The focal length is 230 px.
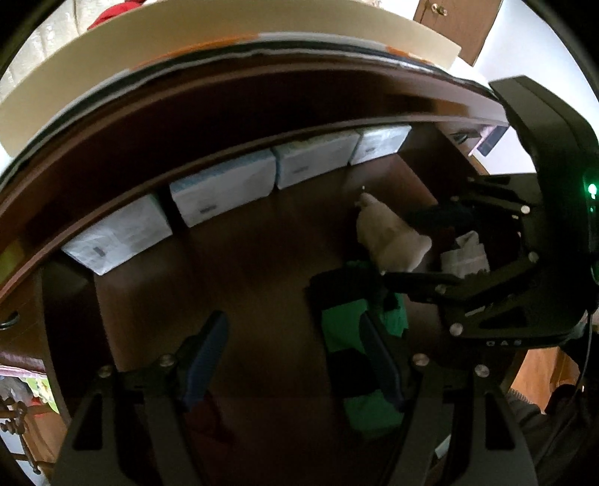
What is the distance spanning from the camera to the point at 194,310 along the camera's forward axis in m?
0.17

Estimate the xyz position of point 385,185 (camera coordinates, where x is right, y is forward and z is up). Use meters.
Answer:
(0.112, 0.252, 0.084)

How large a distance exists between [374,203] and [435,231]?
0.349 ft

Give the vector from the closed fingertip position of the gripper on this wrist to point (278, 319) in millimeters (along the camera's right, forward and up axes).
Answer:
(-11, 48, -16)

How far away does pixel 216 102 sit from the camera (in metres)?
0.07

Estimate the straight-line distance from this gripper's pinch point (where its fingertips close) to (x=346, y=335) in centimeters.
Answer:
5.3

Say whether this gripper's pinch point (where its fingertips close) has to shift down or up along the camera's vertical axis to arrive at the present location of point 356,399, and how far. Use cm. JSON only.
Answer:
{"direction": "down", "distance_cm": 7.0}

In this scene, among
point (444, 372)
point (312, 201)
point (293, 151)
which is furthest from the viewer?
point (312, 201)

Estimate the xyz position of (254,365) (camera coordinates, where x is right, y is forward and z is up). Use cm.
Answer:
(-3.0, 16.1, -8.5)

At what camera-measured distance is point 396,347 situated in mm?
82

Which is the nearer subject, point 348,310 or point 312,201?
point 348,310

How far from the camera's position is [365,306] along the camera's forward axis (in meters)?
0.16

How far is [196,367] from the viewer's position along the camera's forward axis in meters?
0.07

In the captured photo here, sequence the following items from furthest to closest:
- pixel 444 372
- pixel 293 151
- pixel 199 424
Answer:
pixel 293 151 → pixel 199 424 → pixel 444 372

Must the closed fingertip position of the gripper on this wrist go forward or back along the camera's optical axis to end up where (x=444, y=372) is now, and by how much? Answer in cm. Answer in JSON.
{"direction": "back", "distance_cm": 6.5}

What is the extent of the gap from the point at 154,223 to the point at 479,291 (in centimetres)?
22.8

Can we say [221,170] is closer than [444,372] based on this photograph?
No

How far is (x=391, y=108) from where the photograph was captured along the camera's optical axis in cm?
12.3

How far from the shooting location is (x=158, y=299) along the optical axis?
168mm

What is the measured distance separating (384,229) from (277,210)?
0.10 meters

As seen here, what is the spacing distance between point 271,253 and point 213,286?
0.190ft

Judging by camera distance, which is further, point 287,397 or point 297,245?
point 297,245

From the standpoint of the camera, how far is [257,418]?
0.471ft

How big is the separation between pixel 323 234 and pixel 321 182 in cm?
6.5

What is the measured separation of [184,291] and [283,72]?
171 mm

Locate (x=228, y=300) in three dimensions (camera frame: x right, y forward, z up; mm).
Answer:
(-53, 178, -36)

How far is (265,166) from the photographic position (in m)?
0.18
